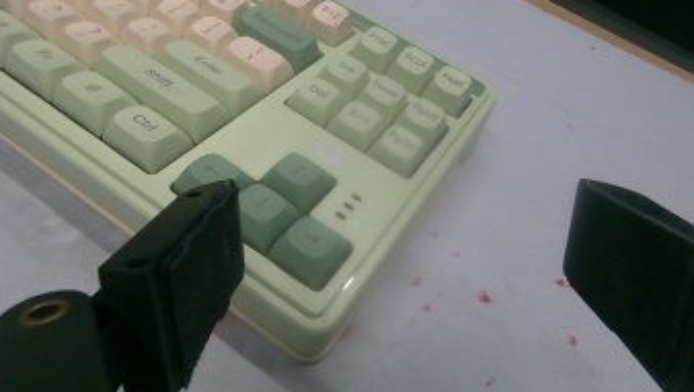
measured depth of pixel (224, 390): 13 centimeters
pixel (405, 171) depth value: 16 centimeters
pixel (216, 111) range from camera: 16 centimeters
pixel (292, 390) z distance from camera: 13 centimeters
